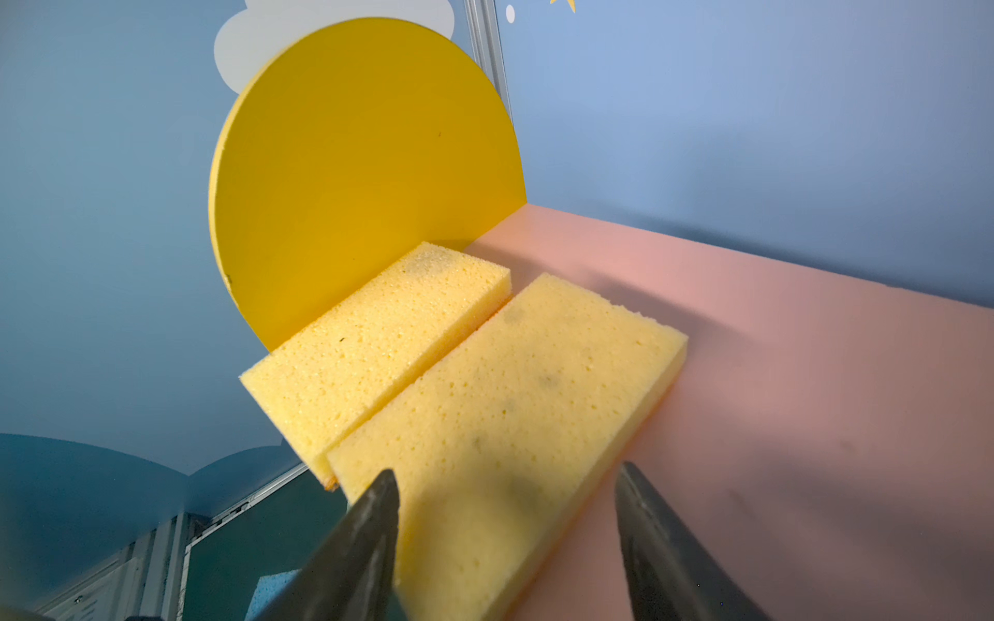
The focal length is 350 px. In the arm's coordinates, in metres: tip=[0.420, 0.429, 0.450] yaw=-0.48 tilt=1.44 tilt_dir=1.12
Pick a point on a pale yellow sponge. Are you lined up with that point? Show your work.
Pale yellow sponge: at (502, 436)
Spot straight below the gripper: (501, 502)
Gap right in the image: about 0.001 m
Gap up in the image: about 0.018 m
Image right, in the arm's axes = (cos(yaw), sin(yaw)) = (cos(-0.48), sin(-0.48)) = (0.887, -0.462)
Image up, in the arm's axes = (-sin(yaw), cos(yaw)) = (0.462, 0.887)
Move = gap right * image right + gap up * image up = 0.001 * (0.887, -0.462) + 0.018 * (0.462, 0.887) = (0.009, 0.016) m
New position = tip + move = (0.420, 0.429) + (0.009, 0.016) = (0.429, 0.445) m
Distance to move = sqrt(0.009^2 + 0.016^2) = 0.018 m
Lined up (within 0.02 m)? 0.018 < 0.02, so yes
